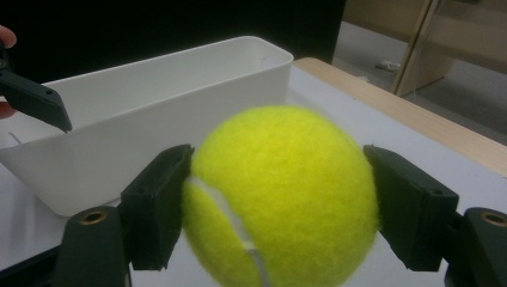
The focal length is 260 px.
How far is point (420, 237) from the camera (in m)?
0.07
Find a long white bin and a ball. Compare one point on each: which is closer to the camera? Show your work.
Long white bin: at (156, 114), depth ≈ 22.6 cm
Ball: at (281, 197), depth ≈ 6.1 cm
Comparison: 6.1 < 22.6
Closer to the camera: ball
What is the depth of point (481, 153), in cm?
33.8
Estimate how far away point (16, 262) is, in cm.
21.4
